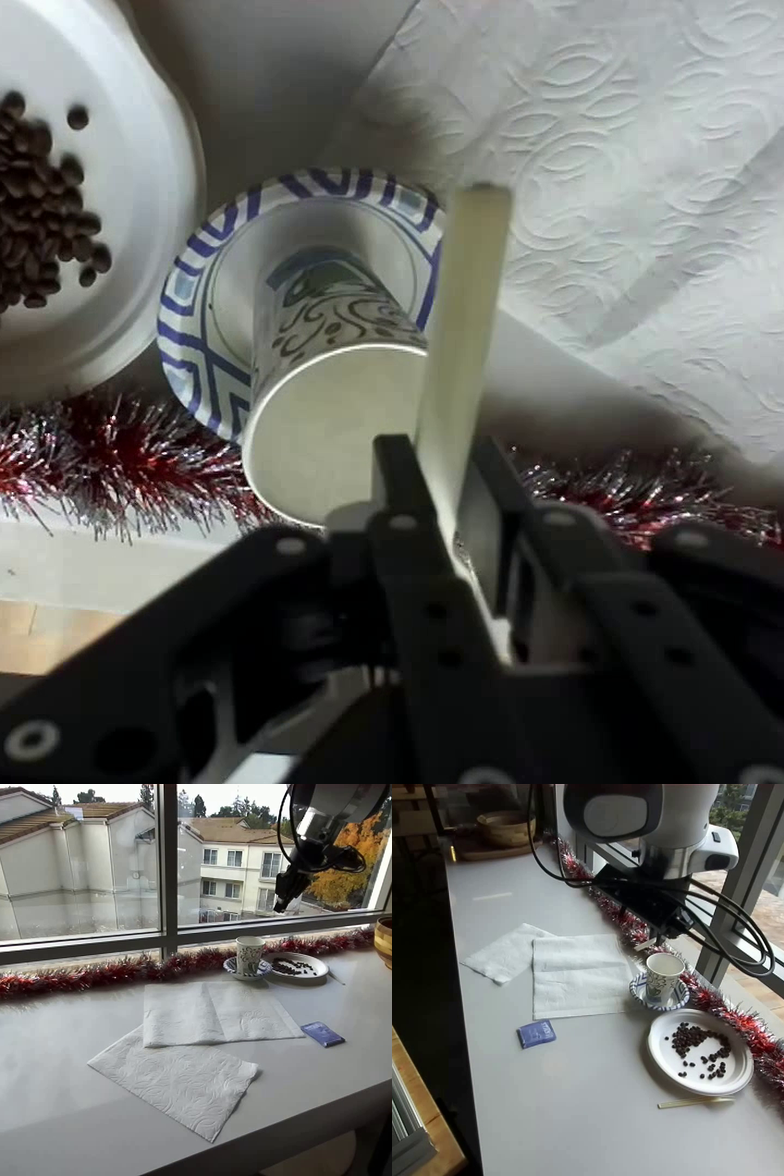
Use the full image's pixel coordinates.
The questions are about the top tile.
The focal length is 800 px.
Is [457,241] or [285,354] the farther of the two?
[285,354]

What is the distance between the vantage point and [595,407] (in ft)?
1.528

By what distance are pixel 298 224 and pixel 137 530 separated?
0.603ft

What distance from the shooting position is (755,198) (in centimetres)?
40.8

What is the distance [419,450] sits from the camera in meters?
0.164

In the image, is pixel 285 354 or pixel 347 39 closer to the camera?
pixel 285 354

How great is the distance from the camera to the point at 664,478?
1.640 feet

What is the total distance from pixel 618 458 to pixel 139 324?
0.966 ft

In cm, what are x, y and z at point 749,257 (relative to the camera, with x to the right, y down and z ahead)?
(17.8, -6.8, 42.8)

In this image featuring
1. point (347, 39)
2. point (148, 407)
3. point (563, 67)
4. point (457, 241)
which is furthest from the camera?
point (148, 407)

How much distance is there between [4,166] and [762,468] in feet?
1.537

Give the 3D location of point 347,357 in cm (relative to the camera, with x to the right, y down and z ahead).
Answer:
(-1.5, -1.2, 27.4)

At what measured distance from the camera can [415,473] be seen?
0.153m

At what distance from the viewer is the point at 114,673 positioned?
9.0cm

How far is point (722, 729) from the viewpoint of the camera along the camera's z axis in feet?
0.262

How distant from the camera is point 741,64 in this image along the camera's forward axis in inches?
14.38

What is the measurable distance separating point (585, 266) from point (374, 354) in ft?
0.565

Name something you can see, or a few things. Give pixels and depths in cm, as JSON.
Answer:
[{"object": "slim pale spoon", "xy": [469, 315], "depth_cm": 14.6}, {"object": "small blue-and-white dish", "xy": [217, 315], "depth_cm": 36.9}]
